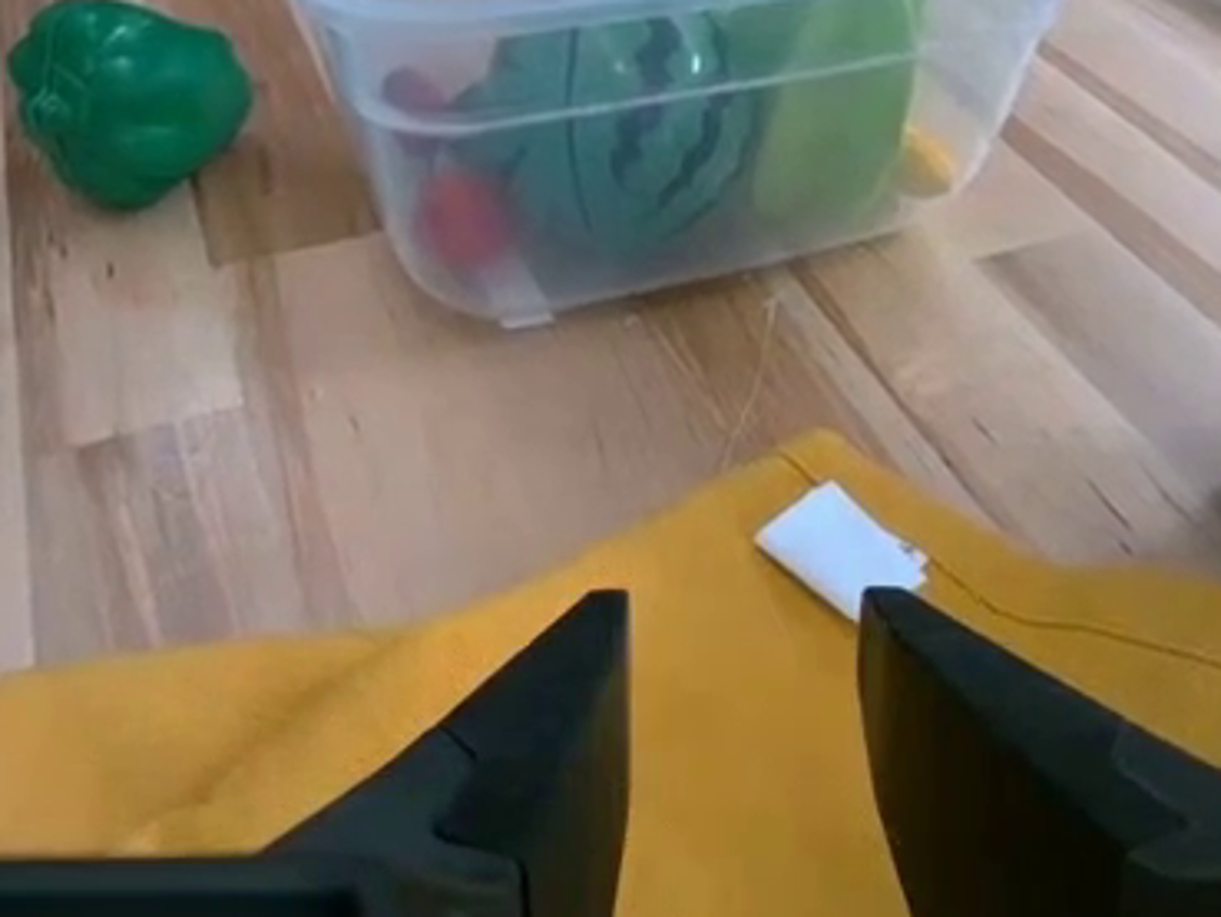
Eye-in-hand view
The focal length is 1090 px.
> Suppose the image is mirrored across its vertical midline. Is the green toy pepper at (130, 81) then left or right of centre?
Right.
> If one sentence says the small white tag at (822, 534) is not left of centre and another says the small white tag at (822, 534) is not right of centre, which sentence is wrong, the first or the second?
The second.
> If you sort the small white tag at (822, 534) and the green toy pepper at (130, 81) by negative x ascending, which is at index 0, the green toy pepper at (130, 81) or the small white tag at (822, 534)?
The small white tag.
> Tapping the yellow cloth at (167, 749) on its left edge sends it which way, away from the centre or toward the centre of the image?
Toward the centre.
